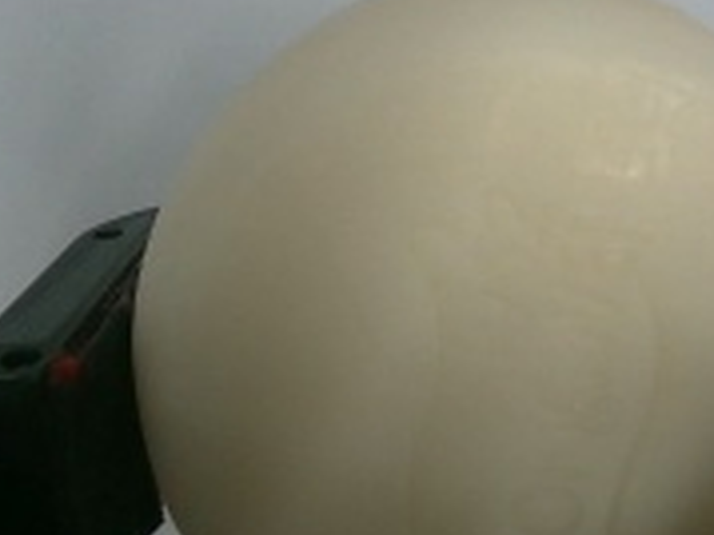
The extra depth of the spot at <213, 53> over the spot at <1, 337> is 9.2 cm.
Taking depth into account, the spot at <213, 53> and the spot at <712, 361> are 12.3 cm apart.
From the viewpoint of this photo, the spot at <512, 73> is 6.7 cm away.
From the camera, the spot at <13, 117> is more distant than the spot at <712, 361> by 10.5 cm.
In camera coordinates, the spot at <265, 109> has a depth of 7.4 cm.
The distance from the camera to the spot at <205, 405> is 7.6 cm.
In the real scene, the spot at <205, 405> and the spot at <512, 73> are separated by 3.8 cm, point to point.
